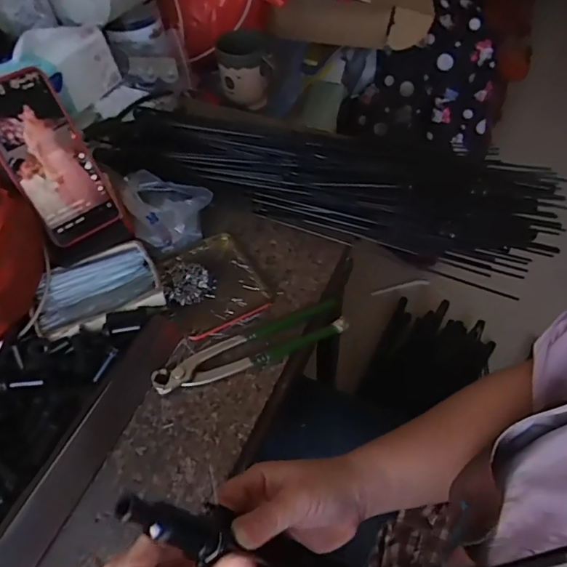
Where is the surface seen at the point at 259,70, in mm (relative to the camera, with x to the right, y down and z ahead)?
(-39, -346, 803)

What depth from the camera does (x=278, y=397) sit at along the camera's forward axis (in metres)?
0.507

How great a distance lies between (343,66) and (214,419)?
108.5 cm

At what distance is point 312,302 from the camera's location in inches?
20.97

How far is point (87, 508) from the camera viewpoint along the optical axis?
0.417 m

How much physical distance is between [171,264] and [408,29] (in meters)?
0.726

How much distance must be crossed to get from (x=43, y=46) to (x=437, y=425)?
2.115 ft

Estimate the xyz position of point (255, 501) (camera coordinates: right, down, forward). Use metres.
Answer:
(-0.019, 0.148, 0.336)

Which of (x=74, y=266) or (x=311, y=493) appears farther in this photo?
(x=74, y=266)

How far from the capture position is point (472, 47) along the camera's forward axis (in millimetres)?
1193

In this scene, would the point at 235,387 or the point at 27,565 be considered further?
the point at 235,387

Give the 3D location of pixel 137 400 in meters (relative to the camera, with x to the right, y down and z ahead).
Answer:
(-0.144, 0.116, 0.488)

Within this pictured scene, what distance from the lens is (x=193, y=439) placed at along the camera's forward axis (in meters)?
0.450

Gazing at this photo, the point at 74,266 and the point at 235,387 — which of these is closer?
the point at 235,387

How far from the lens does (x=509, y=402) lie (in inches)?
14.84

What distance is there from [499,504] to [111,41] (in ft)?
2.704

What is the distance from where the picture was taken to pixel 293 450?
621 mm

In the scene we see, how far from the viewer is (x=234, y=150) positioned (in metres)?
0.624

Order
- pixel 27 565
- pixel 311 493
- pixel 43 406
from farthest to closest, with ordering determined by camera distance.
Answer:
pixel 43 406 > pixel 27 565 > pixel 311 493

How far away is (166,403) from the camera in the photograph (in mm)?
473

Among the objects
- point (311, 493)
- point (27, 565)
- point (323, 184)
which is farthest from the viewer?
point (323, 184)

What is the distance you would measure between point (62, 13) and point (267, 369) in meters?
0.651

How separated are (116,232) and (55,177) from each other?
0.274ft
